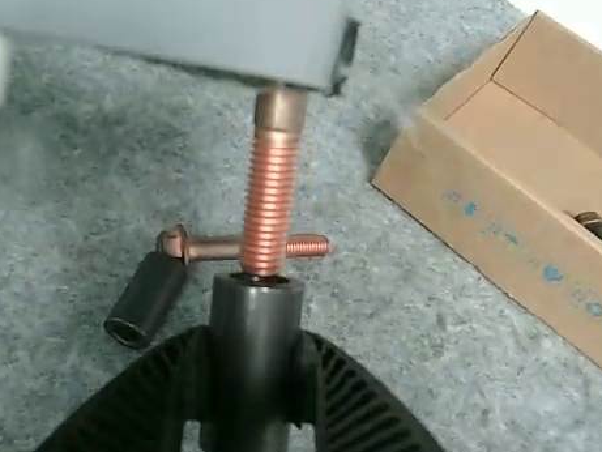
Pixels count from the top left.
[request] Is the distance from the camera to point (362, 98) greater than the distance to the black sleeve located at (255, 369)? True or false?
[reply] True.
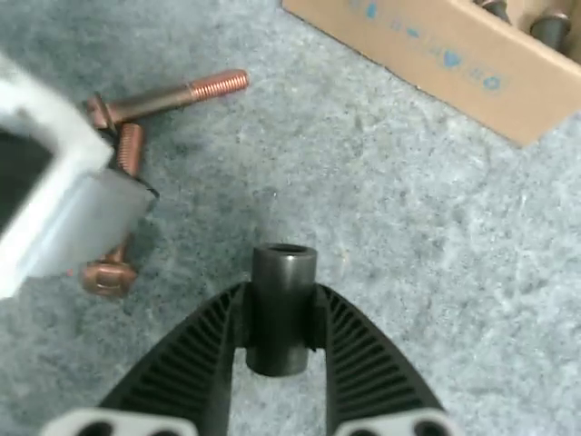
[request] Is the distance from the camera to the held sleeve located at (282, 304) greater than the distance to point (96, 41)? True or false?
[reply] False.
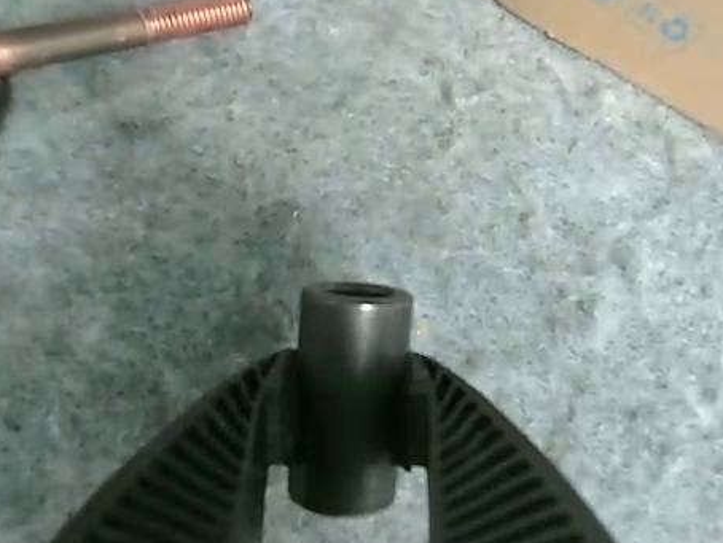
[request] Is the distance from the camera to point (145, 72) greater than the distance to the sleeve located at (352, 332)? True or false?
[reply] True.
